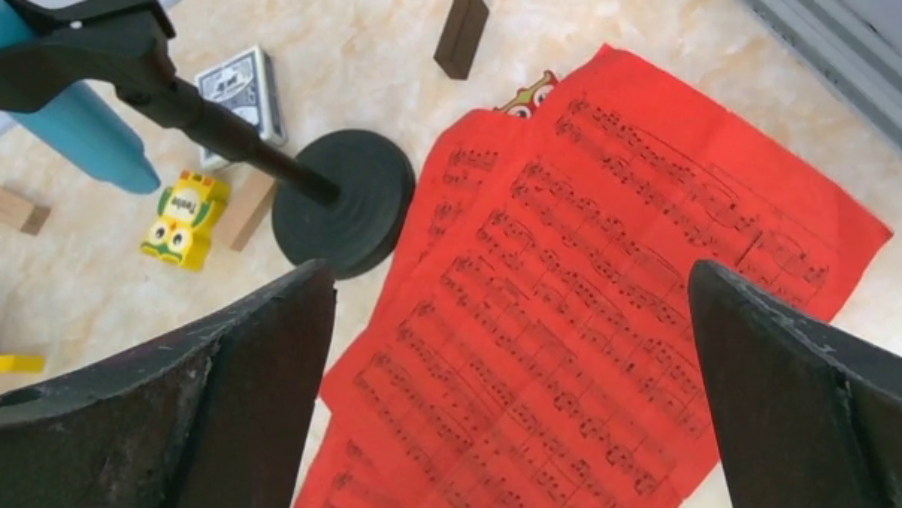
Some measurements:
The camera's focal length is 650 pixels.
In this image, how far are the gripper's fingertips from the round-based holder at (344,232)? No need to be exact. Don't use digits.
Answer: three hundred eleven millimetres
